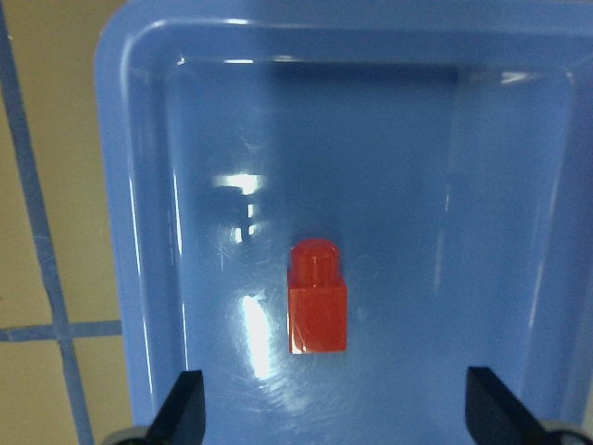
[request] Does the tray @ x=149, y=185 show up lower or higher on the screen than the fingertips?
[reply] higher
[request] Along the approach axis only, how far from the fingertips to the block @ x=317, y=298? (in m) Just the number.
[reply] 0.067
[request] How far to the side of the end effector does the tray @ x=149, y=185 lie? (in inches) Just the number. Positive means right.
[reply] -3.6
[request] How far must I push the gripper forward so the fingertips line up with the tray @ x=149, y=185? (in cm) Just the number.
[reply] 7.5
